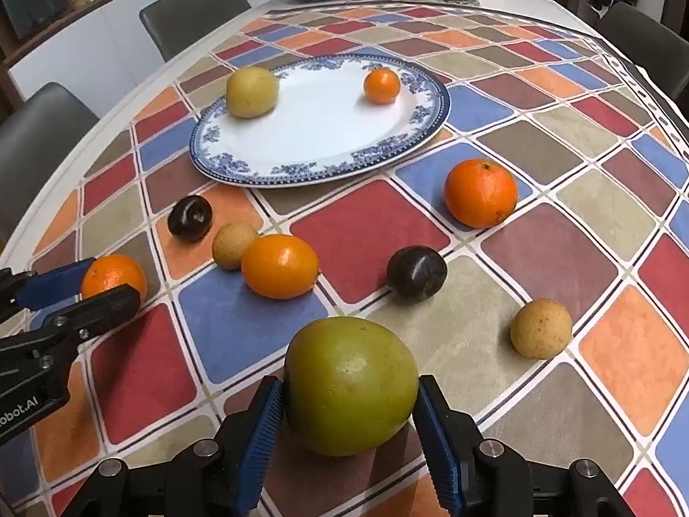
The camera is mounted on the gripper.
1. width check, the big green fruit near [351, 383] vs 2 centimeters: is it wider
yes
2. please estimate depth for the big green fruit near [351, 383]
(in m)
around 0.096 meters
